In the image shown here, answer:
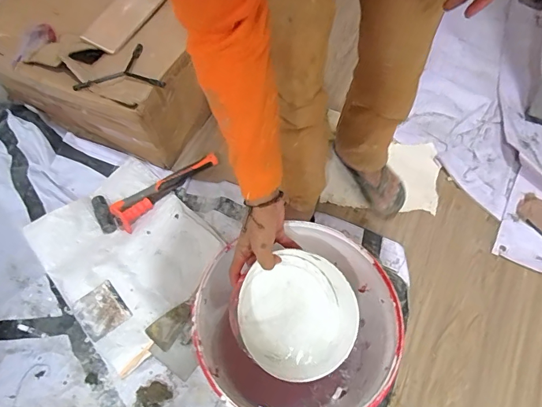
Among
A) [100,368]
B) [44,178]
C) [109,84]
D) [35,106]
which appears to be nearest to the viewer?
[100,368]

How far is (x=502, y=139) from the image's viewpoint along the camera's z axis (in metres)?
1.19

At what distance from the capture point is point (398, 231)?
107.3cm

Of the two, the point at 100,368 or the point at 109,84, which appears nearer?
the point at 100,368

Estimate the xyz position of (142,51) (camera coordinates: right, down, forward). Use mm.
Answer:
(-349, -414, 1064)

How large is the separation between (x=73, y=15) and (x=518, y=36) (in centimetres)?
142.0

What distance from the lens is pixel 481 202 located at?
111.2cm

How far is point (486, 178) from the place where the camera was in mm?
1145

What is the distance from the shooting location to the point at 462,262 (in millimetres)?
1022

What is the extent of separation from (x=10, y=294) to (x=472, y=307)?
3.591 feet

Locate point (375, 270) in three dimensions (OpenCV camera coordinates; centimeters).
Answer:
(16.4, 10.7, 64.9)

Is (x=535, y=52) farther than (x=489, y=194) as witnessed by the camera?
Yes

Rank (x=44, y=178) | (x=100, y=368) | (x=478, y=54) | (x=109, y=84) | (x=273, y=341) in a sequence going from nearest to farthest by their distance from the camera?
(x=273, y=341), (x=100, y=368), (x=109, y=84), (x=44, y=178), (x=478, y=54)

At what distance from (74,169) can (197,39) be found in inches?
32.28

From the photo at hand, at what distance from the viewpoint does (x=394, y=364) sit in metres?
0.57

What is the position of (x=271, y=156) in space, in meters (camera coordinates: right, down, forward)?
(-0.001, -0.061, 0.520)

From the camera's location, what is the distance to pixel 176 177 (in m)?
1.07

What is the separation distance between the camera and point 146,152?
110.2cm

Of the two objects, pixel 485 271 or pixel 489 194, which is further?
pixel 489 194

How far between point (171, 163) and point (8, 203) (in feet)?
1.48

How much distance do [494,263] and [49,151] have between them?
1208 millimetres

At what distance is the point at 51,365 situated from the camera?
85.8cm

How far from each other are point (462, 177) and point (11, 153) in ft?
4.19
